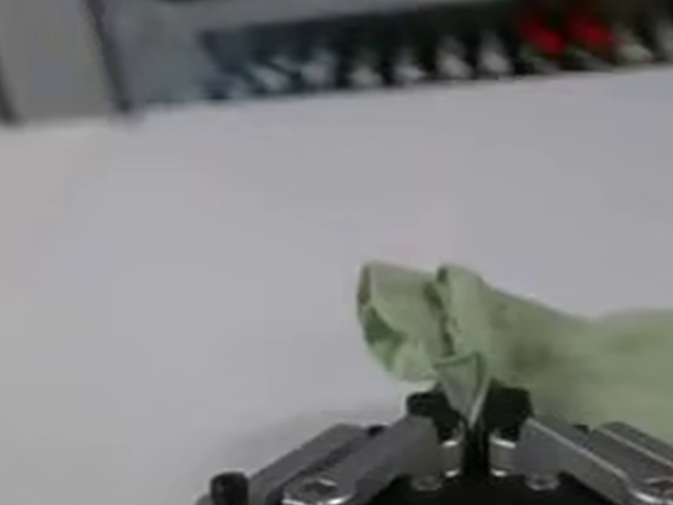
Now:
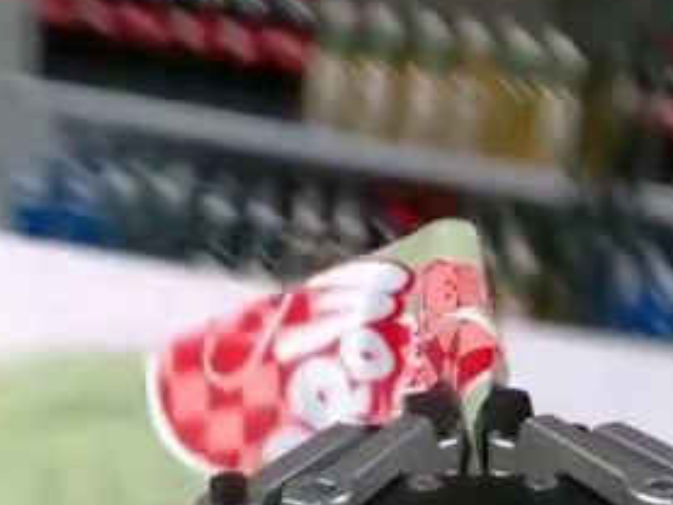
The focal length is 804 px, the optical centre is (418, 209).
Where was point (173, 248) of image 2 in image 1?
hidden
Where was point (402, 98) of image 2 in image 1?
out of view
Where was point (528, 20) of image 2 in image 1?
out of view
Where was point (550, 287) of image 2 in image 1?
out of view
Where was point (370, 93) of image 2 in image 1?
out of view
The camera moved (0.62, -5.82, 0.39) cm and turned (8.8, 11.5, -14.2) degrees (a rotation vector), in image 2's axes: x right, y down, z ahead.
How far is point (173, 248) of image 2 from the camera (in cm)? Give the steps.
Match in image 1: hidden, so can't triangulate
Depth by eye ≈ 130.5 cm
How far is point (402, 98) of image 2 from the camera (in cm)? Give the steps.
Match in image 1: out of view, so can't triangulate
Depth by eye ≈ 126.7 cm
